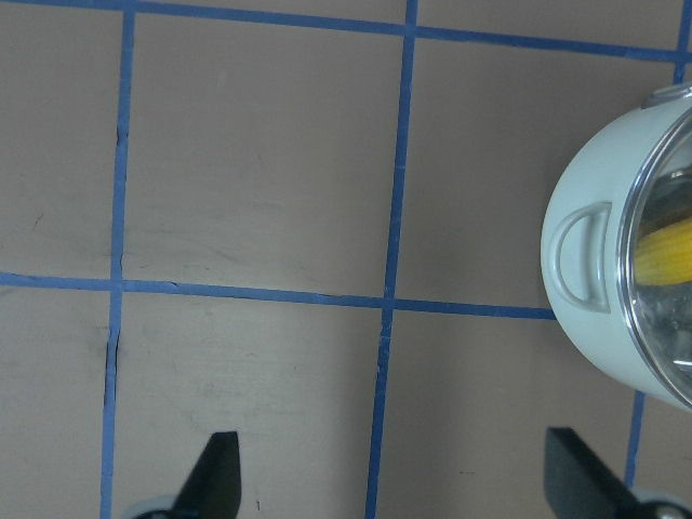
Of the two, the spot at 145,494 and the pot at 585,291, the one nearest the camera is the pot at 585,291.
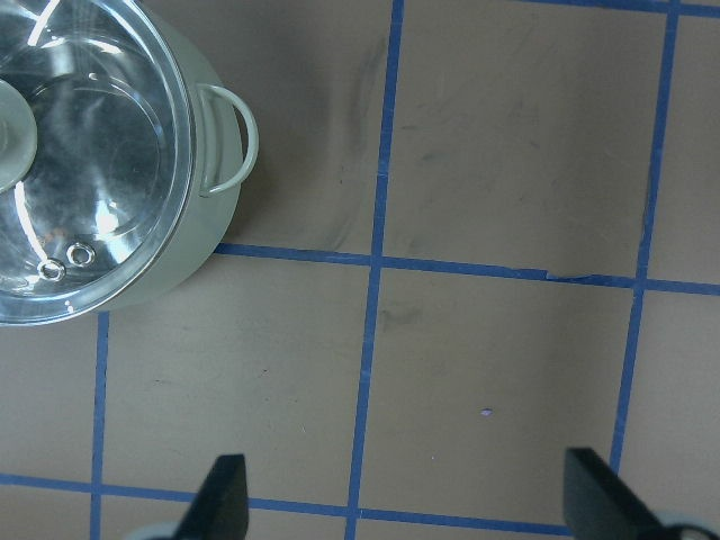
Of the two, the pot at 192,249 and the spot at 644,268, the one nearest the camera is the pot at 192,249.
